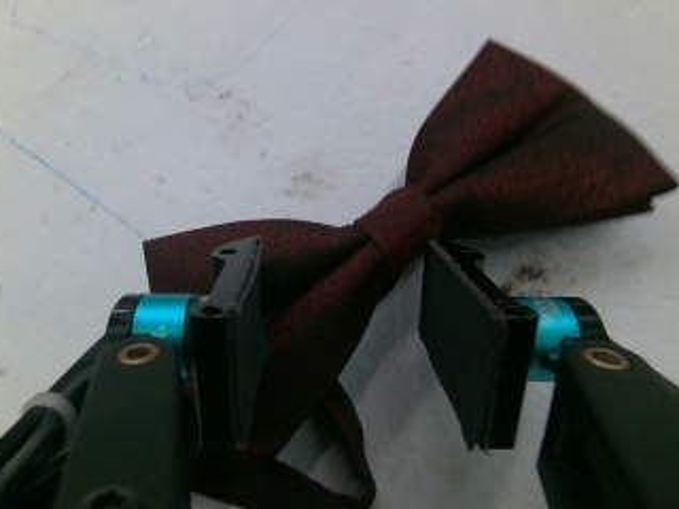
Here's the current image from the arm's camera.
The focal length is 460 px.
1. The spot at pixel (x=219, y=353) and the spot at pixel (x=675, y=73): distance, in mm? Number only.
151
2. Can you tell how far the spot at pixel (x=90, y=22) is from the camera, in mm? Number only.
216
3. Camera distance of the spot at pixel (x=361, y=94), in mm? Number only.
160
